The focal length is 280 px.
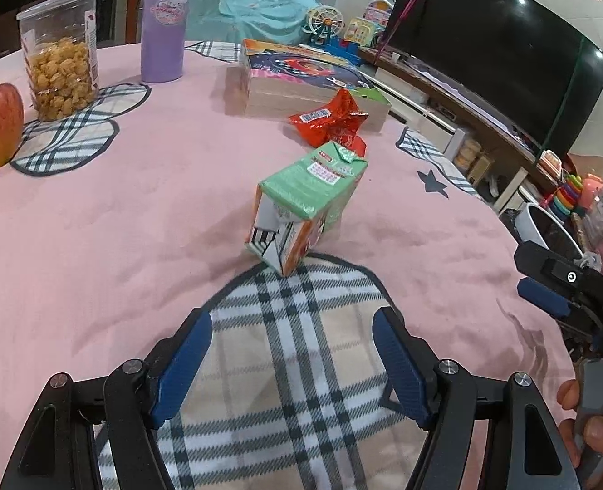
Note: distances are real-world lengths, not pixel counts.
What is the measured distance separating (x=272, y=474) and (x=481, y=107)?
1.578 metres

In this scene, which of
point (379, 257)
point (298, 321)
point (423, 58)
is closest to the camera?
point (298, 321)

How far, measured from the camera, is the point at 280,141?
24.9 centimetres

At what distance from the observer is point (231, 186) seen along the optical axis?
19.3cm

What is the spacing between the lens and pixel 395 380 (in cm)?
8.5

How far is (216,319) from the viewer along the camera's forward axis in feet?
0.434

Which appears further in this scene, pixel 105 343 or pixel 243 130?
pixel 243 130

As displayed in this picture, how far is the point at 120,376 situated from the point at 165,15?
0.371 meters

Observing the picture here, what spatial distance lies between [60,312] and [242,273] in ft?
0.350

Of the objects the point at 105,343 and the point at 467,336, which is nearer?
the point at 105,343

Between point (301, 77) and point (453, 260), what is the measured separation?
0.244m

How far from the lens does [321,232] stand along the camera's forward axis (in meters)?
0.174

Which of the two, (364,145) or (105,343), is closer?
(105,343)

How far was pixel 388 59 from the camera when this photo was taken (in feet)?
4.019

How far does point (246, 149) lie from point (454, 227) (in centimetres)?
20.8

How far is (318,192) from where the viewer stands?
0.463ft

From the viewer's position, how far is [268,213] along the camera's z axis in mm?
137

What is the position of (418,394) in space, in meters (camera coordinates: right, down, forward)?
(0.034, 0.043, 0.068)

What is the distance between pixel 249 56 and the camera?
0.919 feet

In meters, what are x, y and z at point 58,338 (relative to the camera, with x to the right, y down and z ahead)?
(-0.119, 0.048, 0.094)

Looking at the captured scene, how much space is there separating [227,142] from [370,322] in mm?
186

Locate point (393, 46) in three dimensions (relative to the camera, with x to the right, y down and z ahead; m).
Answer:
(0.539, -1.124, 1.238)

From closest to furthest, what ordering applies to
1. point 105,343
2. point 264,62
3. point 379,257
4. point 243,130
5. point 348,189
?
point 105,343 → point 348,189 → point 379,257 → point 243,130 → point 264,62
